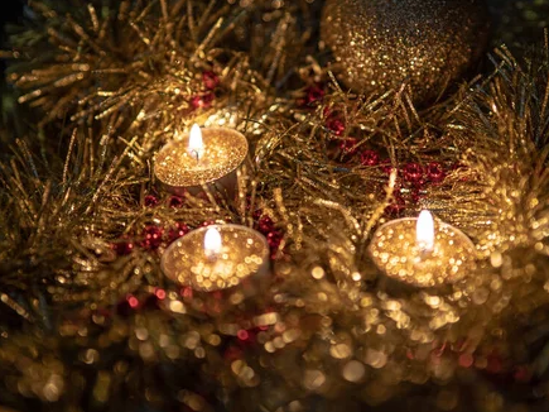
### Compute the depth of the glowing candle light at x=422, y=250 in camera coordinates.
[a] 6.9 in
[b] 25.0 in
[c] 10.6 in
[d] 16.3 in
[d]

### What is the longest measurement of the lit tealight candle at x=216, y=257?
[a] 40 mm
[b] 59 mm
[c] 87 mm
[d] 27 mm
[a]

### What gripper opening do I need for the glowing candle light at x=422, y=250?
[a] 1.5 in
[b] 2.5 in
[a]

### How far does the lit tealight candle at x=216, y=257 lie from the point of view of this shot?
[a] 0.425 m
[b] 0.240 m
[a]

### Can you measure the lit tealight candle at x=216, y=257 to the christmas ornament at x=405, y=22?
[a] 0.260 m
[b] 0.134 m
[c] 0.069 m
[b]

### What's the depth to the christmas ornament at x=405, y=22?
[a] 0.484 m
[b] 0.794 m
[a]

